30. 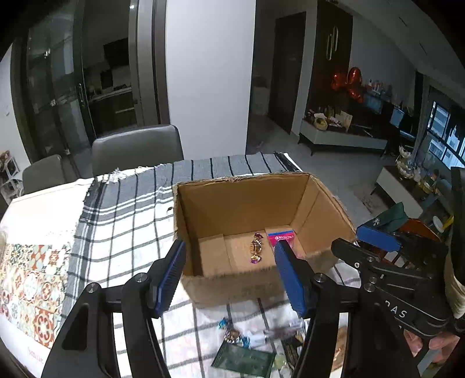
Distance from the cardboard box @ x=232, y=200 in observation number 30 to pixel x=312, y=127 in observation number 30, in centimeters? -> 217.9 centimeters
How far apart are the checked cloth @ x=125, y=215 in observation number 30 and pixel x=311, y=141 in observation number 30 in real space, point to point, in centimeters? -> Approximately 239.9 centimeters.
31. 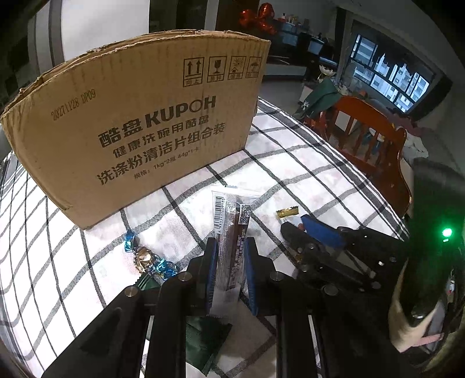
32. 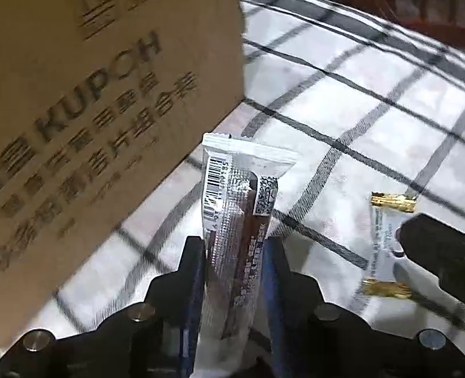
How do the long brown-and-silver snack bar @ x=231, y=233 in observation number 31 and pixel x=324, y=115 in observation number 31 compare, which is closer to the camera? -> The long brown-and-silver snack bar @ x=231, y=233 in observation number 31, by the look of it.
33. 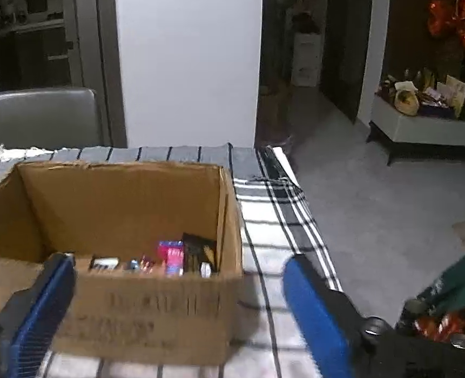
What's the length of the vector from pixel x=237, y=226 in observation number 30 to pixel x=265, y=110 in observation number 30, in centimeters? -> roughly 344.8 centimeters
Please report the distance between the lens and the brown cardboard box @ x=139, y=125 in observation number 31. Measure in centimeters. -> Maybe 11.5 centimeters.
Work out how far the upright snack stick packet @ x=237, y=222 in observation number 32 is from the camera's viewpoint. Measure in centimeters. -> Roughly 11.9 centimeters.
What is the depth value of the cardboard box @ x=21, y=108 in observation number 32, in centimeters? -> The depth is 10.4 centimeters.
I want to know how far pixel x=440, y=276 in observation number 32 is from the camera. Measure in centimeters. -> Roughly 9.7 centimeters from the viewpoint.
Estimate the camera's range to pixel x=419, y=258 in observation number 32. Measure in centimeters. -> Roughly 10.9 centimeters.
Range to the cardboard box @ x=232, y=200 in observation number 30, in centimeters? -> The cardboard box @ x=232, y=200 in observation number 30 sits about 29.8 centimeters away.
